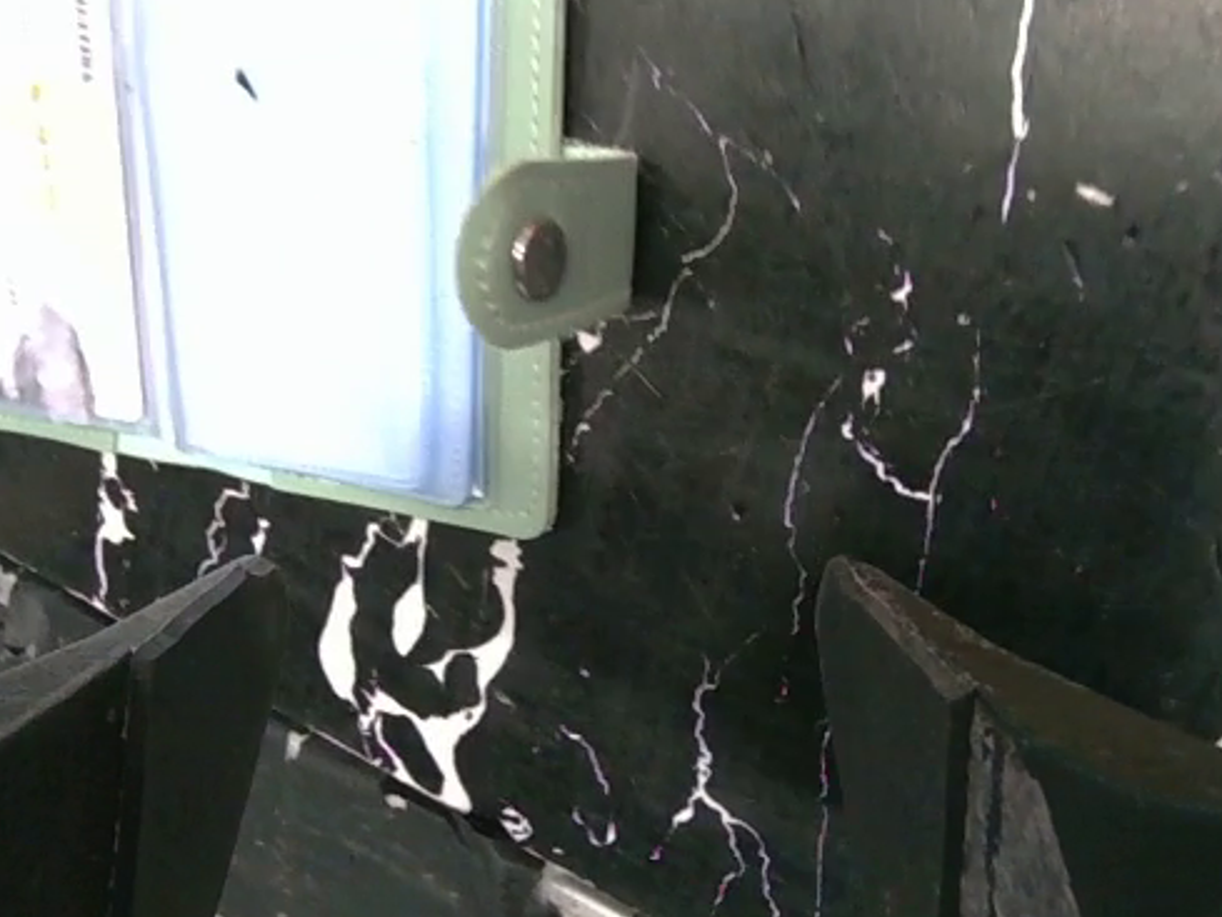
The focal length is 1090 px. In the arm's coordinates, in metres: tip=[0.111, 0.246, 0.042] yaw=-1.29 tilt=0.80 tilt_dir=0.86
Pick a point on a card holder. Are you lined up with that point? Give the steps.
Card holder: at (243, 183)
Where the gripper would land if lowered vertically: (634, 532)
Error right in the picture ≈ -0.066 m
Error up in the picture ≈ 0.055 m
Picture right, in the arm's axes = (cos(yaw), sin(yaw)) = (cos(-1.29), sin(-1.29)) = (0.277, -0.961)
Picture up, in the arm's axes = (-sin(yaw), cos(yaw)) = (0.961, 0.277)
Move = error right * picture right + error up * picture up = -0.066 * (0.277, -0.961) + 0.055 * (0.961, 0.277) = (0.035, 0.079) m
Target = tip + move = (0.111, 0.246) + (0.035, 0.079) = (0.146, 0.325) m
Length of the move = sqrt(0.035^2 + 0.079^2) = 0.086 m
Lined up (within 0.02 m)? 0.086 >= 0.02, so no
